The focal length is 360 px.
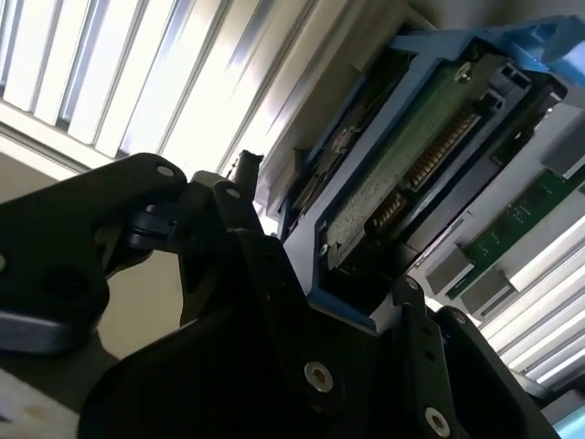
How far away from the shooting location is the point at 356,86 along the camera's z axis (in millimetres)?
206

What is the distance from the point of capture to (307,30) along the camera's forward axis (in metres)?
0.203

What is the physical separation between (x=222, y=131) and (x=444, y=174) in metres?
0.181

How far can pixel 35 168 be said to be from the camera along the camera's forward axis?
9.92 inches

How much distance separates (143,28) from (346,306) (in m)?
0.199

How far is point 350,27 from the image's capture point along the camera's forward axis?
19.8 centimetres

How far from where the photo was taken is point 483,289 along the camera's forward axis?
0.269 m

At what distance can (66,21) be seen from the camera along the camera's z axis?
208 millimetres

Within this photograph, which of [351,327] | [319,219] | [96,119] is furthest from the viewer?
[96,119]

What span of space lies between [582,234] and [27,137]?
0.398 meters

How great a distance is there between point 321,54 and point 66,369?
198mm

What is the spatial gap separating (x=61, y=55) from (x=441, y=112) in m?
0.232

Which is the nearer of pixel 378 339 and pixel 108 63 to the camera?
pixel 378 339

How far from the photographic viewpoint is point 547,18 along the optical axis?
68 mm

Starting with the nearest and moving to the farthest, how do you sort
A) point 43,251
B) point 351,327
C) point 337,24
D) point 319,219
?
point 43,251 < point 351,327 < point 319,219 < point 337,24

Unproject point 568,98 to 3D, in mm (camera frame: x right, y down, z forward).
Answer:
(161, -69, 208)

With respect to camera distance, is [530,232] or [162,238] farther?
[530,232]

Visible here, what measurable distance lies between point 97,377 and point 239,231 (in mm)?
47

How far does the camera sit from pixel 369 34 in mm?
194

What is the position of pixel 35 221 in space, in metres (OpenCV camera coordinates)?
(-0.050, 0.001, 0.070)

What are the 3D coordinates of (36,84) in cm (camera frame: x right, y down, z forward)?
(-16.2, -8.4, 22.7)

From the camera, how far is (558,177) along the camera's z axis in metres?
0.224

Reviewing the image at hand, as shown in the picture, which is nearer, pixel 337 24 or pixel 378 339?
pixel 378 339
